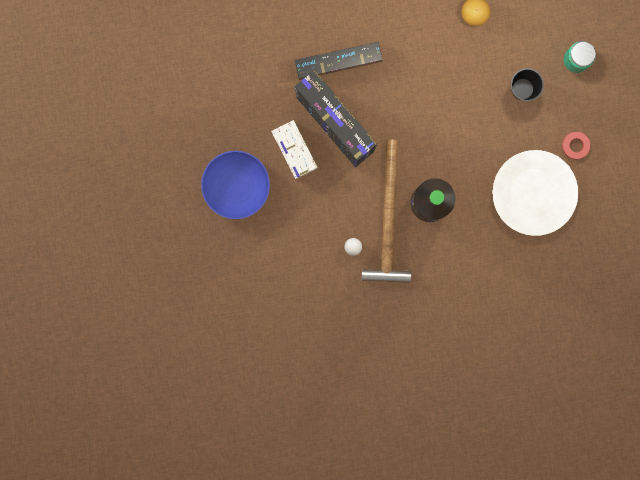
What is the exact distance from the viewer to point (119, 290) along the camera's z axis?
4.946 metres

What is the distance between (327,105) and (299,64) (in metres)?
0.279

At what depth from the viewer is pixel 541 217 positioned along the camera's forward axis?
16.217 ft

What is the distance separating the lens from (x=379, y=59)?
491.6 cm

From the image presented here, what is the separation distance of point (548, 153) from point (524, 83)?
0.553ft

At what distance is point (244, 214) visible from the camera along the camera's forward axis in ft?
16.147

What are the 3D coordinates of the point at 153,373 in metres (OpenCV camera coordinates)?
(-0.375, 0.300, 4.942)

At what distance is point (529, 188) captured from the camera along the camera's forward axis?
194.69 inches

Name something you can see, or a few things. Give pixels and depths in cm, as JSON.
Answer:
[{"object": "cup", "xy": [527, 84], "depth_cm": 495.0}, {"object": "box", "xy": [335, 118], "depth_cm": 466.5}]

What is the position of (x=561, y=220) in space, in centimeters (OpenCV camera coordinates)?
(54.2, -4.4, 492.7)

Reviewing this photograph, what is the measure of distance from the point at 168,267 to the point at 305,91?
564mm

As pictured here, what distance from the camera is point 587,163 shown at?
194.89 inches

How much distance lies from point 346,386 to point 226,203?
1.616ft

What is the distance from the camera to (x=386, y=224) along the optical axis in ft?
16.153

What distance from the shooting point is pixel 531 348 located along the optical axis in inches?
194.57
